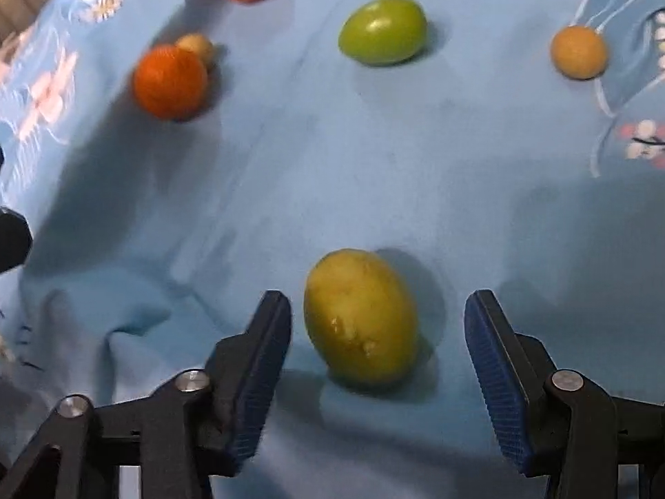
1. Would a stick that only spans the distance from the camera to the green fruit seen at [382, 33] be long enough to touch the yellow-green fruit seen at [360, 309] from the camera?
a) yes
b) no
a) yes
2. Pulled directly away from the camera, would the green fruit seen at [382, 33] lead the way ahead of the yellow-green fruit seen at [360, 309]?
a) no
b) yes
b) yes
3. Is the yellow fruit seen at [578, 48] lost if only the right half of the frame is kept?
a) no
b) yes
a) no
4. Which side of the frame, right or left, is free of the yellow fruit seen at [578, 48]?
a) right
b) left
b) left
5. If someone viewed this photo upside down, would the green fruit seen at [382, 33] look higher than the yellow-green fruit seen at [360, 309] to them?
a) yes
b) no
b) no
